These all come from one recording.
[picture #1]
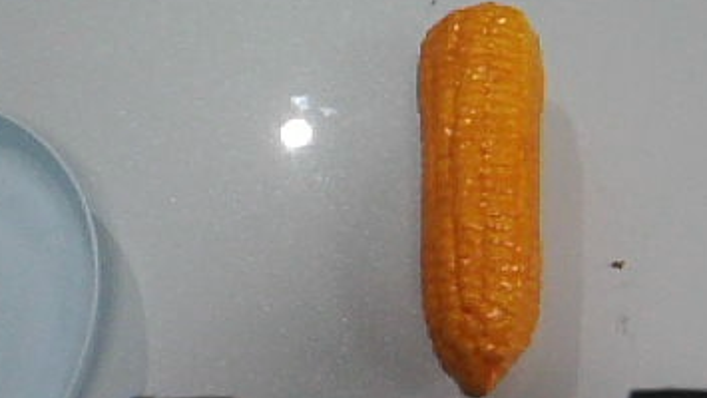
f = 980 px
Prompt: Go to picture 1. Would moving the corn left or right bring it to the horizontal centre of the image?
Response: Left

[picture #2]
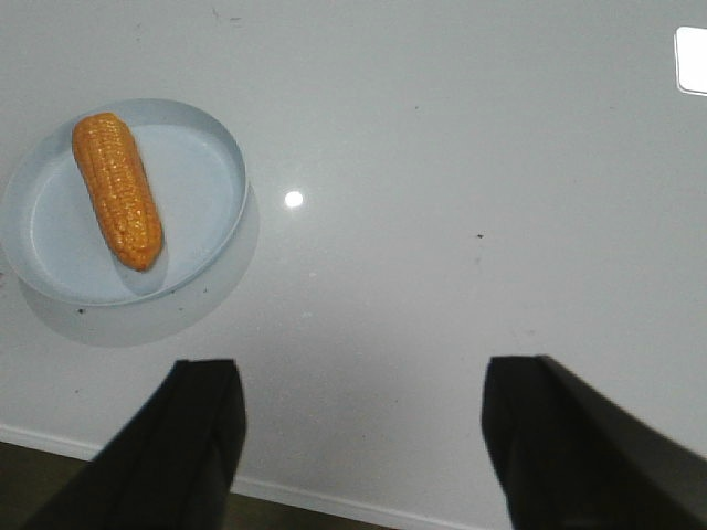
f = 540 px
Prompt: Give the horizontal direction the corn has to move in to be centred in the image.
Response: Right

